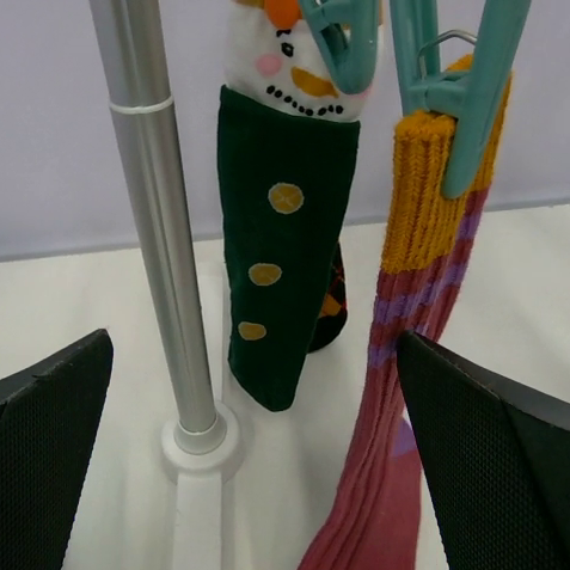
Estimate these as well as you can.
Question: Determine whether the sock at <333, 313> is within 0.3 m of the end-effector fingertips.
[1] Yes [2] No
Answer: [1] Yes

